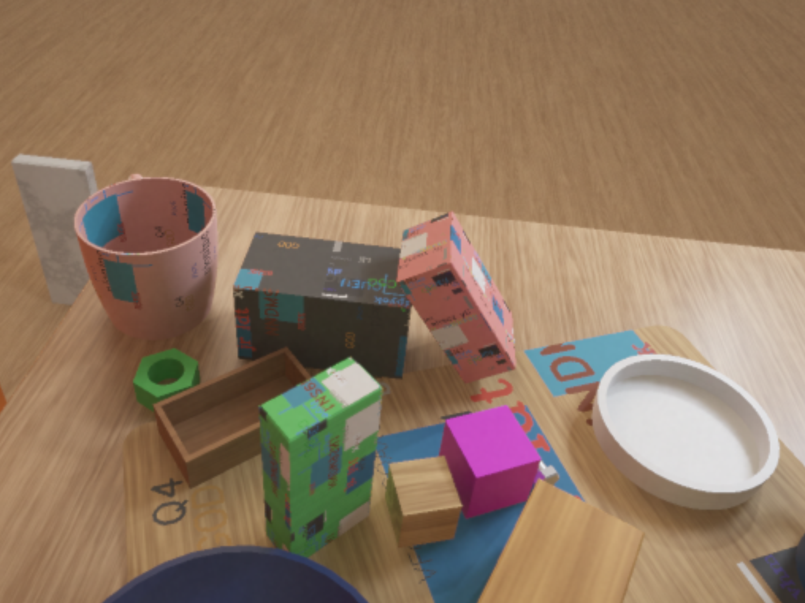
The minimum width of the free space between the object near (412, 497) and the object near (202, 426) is 57mm.
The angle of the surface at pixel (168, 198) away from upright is 1°.
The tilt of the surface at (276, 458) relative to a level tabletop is 90°.
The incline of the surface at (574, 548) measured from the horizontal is 0°.
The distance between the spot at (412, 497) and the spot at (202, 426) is 125mm.
